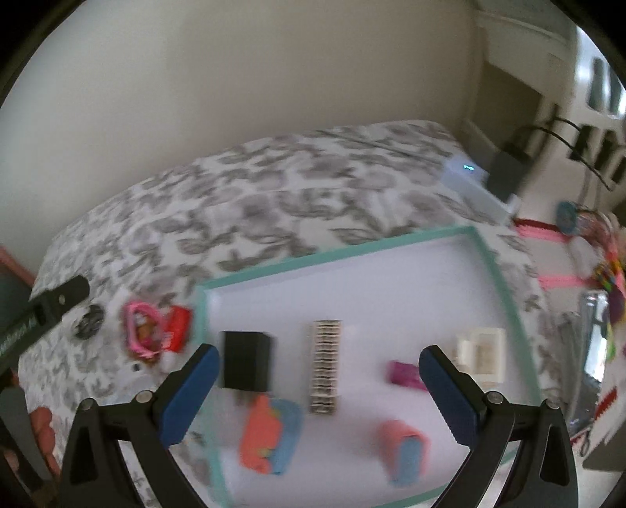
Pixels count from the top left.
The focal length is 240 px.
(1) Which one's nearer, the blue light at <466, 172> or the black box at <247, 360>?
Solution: the black box
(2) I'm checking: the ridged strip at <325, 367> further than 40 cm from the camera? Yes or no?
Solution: no
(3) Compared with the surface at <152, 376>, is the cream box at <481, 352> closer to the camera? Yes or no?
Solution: yes
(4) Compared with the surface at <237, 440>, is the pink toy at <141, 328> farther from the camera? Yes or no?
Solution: yes
